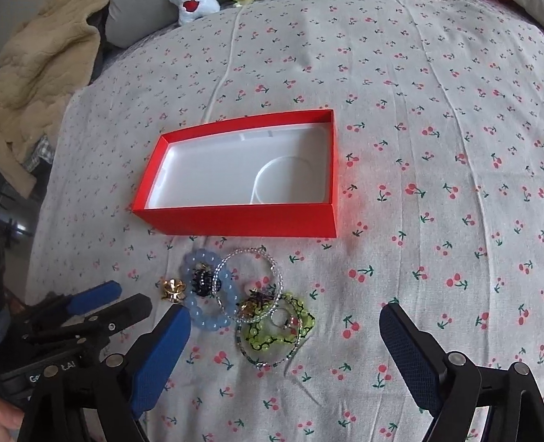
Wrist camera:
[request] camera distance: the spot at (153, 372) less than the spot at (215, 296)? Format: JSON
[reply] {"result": true}
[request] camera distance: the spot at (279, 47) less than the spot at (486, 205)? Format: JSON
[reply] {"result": false}
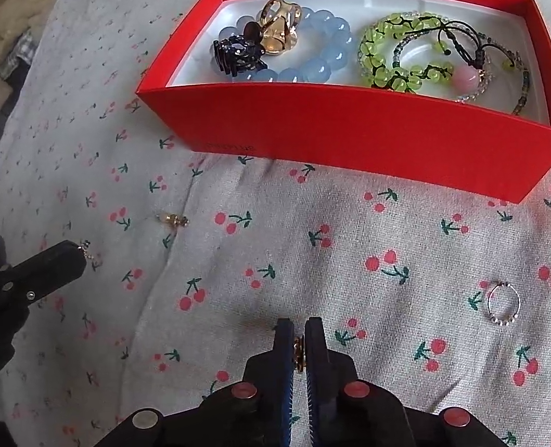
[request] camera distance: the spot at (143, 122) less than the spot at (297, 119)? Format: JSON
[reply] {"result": false}
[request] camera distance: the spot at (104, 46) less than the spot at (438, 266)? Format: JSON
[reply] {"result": false}
